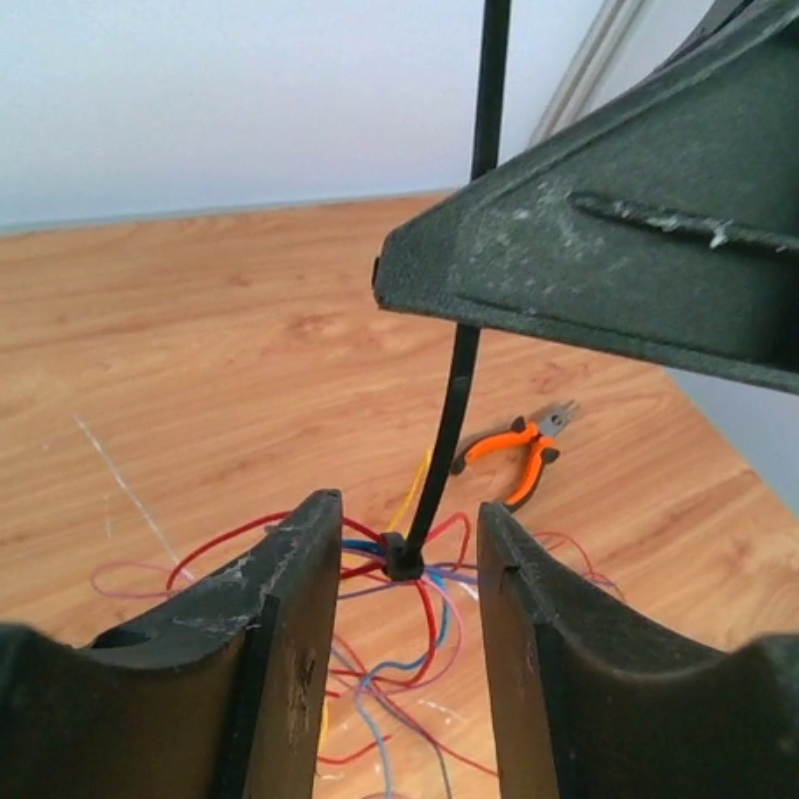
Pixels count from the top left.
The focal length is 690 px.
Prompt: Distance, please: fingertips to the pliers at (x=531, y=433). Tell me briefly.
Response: roughly 44.2 centimeters

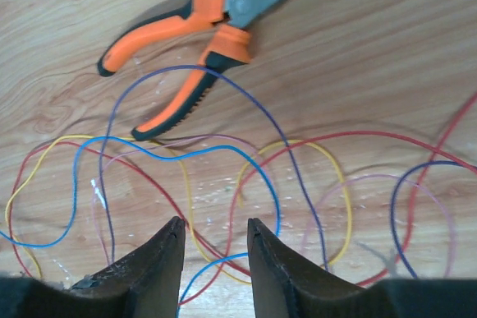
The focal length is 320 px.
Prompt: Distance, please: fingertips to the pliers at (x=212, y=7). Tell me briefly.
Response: roughly 11.1 centimeters

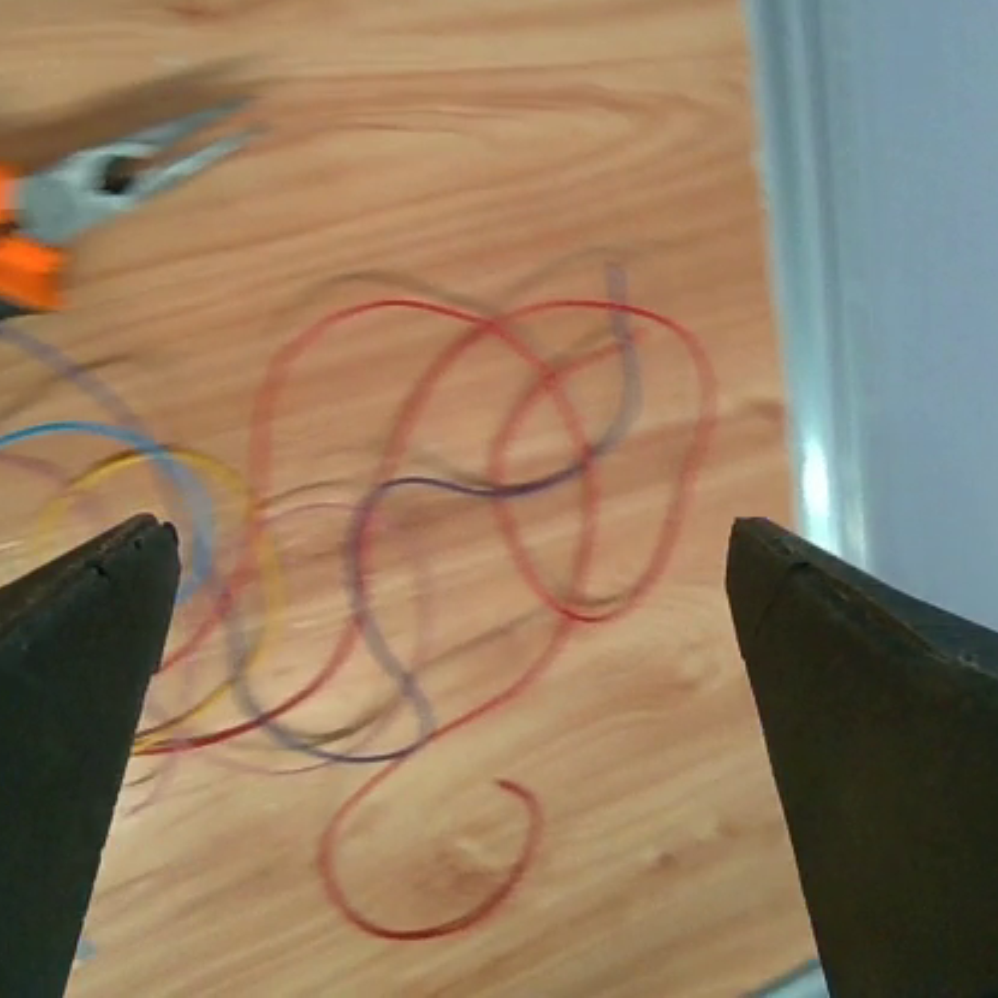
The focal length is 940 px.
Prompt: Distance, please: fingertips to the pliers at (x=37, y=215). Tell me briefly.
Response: roughly 15.0 centimeters

